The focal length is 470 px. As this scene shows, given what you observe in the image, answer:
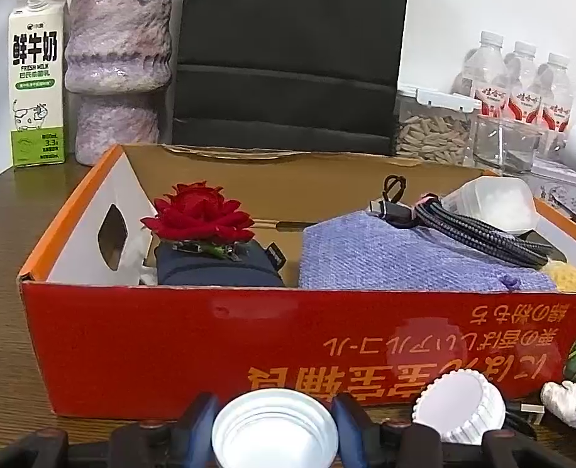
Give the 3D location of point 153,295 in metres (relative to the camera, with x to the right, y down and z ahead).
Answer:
(-0.047, 0.021, 0.159)

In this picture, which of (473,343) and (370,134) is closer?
(473,343)

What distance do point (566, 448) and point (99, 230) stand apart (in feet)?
0.908

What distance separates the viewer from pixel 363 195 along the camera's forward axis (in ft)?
1.333

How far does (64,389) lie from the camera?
0.571 ft

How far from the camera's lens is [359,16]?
0.496 m

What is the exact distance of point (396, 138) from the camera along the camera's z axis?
565 mm

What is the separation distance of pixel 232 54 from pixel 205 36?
1.46 inches

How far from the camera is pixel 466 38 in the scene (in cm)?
61.4

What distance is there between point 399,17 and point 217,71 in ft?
0.714

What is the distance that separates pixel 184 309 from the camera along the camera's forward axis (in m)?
0.163

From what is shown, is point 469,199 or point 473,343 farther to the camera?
point 469,199

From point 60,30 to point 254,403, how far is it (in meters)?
0.545

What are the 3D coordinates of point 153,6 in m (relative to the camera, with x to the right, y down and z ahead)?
(-0.152, -0.268, 0.486)

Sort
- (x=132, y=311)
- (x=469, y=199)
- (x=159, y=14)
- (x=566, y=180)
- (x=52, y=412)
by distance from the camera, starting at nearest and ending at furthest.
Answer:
(x=132, y=311) → (x=52, y=412) → (x=469, y=199) → (x=159, y=14) → (x=566, y=180)

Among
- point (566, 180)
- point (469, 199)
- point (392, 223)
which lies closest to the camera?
point (392, 223)

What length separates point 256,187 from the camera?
0.391 meters

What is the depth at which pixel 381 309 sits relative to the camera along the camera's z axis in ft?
0.579

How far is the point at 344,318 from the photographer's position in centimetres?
17.6

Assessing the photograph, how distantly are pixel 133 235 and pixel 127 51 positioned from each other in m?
0.283

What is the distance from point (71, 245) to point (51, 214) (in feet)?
0.767

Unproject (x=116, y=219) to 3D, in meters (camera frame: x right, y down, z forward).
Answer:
(-0.109, -0.011, 0.284)

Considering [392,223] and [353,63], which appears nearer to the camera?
[392,223]
